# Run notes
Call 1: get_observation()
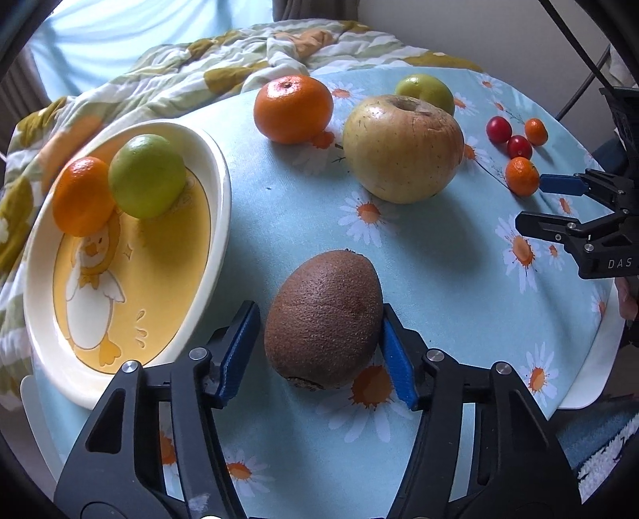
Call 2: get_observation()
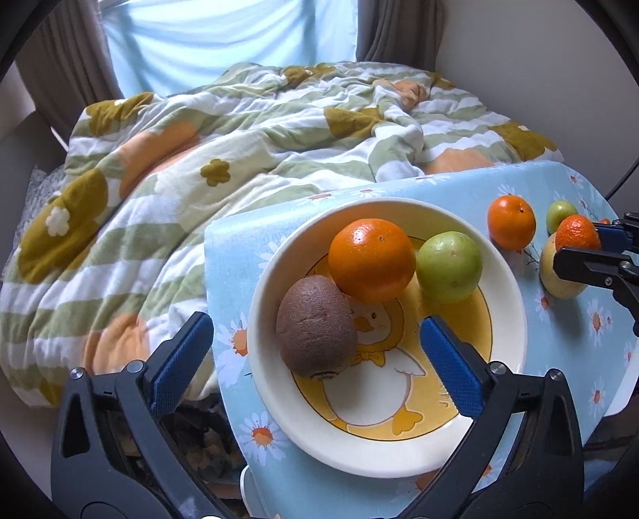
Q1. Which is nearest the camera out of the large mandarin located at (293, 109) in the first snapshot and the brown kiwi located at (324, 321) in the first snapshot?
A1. the brown kiwi

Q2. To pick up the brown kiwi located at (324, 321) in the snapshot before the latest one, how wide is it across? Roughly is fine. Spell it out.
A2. five centimetres

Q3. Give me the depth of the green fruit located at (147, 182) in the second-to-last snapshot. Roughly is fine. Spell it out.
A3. eleven centimetres

